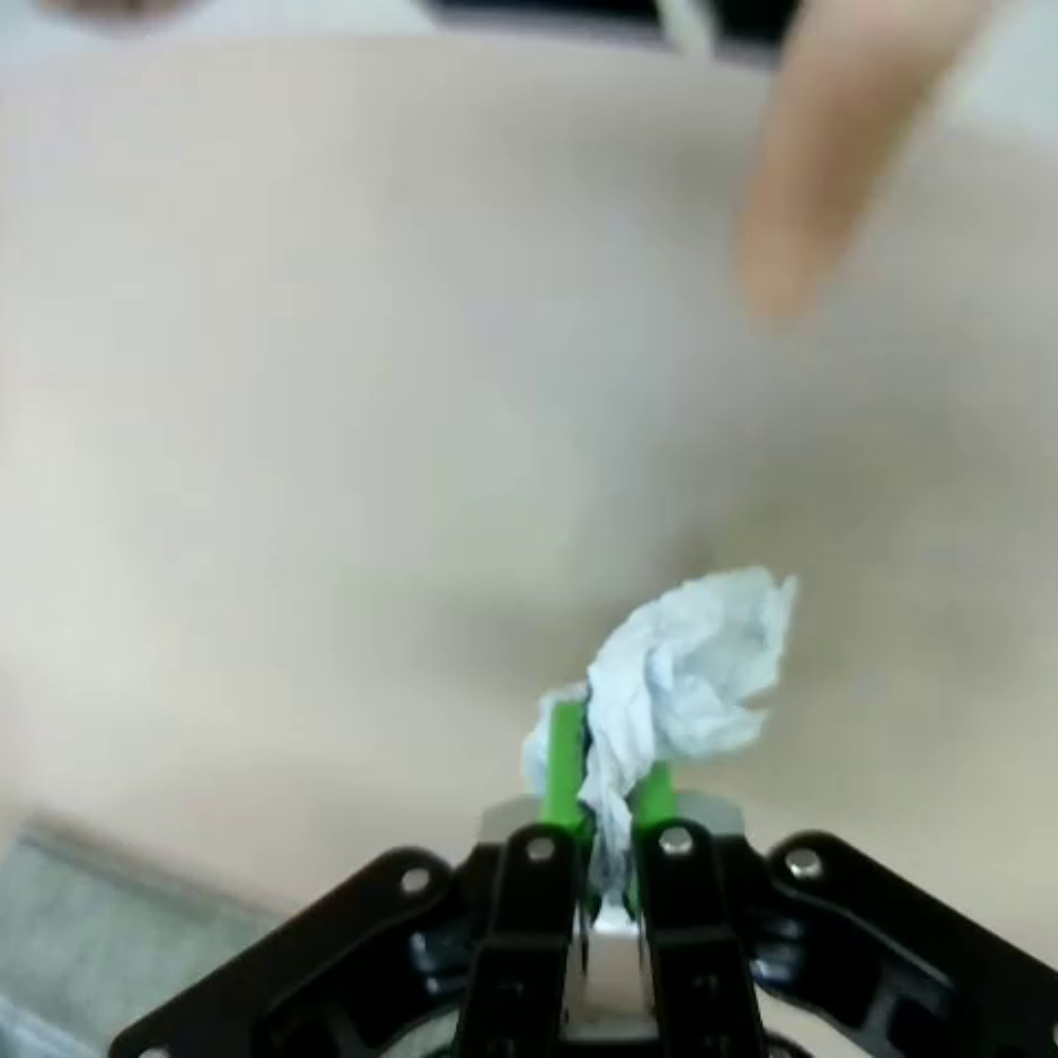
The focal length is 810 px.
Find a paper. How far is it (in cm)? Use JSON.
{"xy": [673, 677], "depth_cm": 13.1}
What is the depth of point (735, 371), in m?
0.172
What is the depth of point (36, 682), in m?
0.245
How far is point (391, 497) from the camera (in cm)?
19.7
